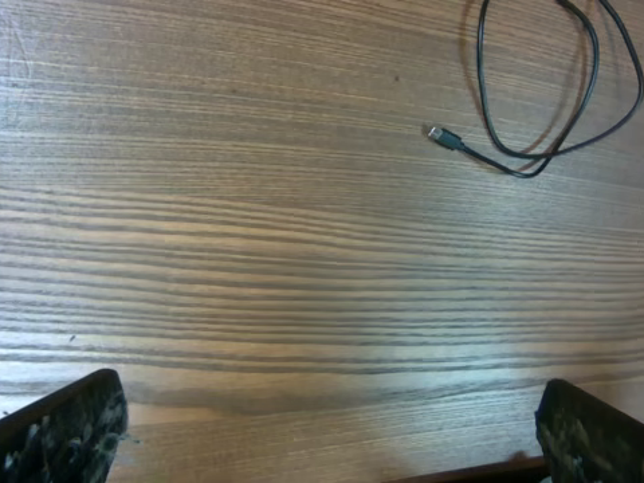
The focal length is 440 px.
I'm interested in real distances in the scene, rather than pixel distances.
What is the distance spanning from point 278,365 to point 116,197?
150 mm

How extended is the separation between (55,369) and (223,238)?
0.126 metres

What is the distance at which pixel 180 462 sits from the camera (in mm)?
300

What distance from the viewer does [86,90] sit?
235 millimetres

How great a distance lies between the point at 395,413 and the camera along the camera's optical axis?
1.116 ft

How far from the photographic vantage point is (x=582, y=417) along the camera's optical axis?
7.8cm

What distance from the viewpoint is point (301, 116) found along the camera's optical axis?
0.881 ft

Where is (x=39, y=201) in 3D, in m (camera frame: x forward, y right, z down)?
(0.242, -0.154, -0.022)

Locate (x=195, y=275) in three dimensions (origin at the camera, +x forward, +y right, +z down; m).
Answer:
(0.274, -0.079, 0.021)

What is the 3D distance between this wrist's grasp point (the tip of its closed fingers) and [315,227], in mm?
197

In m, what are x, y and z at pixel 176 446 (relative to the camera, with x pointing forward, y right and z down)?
(0.296, -0.098, 0.139)

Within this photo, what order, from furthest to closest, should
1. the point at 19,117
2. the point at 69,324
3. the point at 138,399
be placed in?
1. the point at 138,399
2. the point at 69,324
3. the point at 19,117

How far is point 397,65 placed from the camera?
27.7cm

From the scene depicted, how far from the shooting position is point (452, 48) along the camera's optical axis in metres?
0.285

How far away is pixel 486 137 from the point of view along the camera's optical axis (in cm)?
30.6

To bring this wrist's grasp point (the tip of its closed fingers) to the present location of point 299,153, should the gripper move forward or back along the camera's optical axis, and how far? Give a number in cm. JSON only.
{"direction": "forward", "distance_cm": 17.8}

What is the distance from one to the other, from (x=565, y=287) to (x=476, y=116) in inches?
6.73

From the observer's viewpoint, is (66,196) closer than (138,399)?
Yes

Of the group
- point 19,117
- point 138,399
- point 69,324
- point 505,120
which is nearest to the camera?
point 19,117

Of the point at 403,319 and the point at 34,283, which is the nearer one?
the point at 34,283

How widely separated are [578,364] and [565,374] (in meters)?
0.016

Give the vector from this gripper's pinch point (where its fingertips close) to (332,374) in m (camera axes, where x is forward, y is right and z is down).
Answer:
(0.222, 0.005, 0.063)

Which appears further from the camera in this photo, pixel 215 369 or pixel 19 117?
pixel 215 369

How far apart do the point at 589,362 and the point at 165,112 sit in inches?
16.02

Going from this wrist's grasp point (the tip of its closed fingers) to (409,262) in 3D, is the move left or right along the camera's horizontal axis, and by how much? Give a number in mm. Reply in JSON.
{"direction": "right", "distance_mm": 61}

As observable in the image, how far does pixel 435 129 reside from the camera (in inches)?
11.52

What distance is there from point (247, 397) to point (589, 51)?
35.3cm
